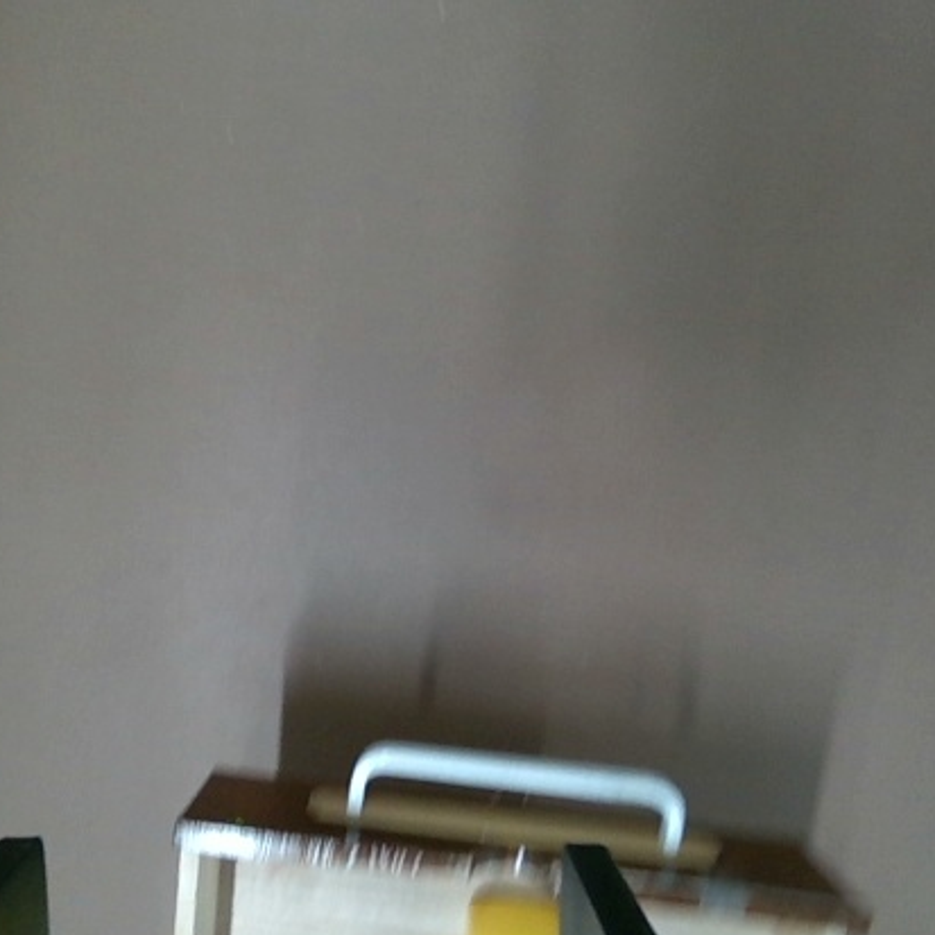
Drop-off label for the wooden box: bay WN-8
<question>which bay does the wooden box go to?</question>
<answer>Bay WN-8</answer>
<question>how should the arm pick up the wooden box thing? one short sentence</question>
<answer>Grip it by the metal bar on top and lift slowly, keeping it level.</answer>
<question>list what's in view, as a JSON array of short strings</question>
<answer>["wooden box-like object", "pale metal bar handle", "tan rod", "yellow object", "plain grey-brown surface", "dark gripper fingers"]</answer>
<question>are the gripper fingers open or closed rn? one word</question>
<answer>Open</answer>
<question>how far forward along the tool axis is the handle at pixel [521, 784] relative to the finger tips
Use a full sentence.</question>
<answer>Counting only the direction the gripper points, the handle at pixel [521, 784] is ahead of the jaw tips by 0.307 metres.</answer>
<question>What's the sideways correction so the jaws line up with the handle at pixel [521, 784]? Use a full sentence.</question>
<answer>The left/right displacement of the handle at pixel [521, 784] relative to the tool tip is 0.097 metres right.</answer>
